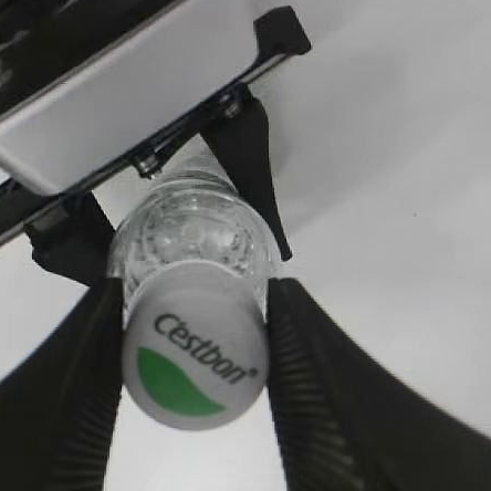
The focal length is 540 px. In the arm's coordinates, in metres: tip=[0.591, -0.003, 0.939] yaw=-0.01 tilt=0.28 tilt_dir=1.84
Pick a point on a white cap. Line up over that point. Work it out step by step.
White cap: at (195, 364)
Spot straight below the gripper: (197, 319)
Gap right in the image ≈ 0.000 m
Gap up in the image ≈ -0.003 m
Image right, in the arm's axes = (cos(yaw), sin(yaw)) = (cos(-0.01), sin(-0.01)) = (1.000, -0.010)
Image up, in the arm's axes = (-sin(yaw), cos(yaw)) = (0.010, 1.000)
Move = gap right * image right + gap up * image up = 0.000 * (1.000, -0.010) + (-0.003) * (0.010, 1.000) = (0.000, -0.003) m
New position = tip + move = (0.591, -0.003) + (0.000, -0.003) = (0.591, -0.006) m
Distance to move = sqrt(0.000^2 + (-0.003)^2) = 0.003 m
Lined up already (within 0.02 m)? 0.003 < 0.02, so yes
